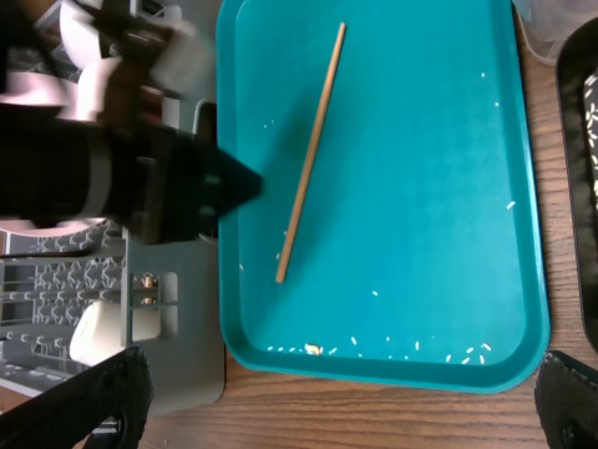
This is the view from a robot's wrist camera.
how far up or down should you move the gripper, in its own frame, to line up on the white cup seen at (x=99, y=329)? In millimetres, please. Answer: Down: 168 mm
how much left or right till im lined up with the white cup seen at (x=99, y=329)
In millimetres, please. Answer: Left: 221 mm
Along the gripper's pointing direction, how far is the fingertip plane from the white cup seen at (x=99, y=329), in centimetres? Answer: Around 21.7 cm
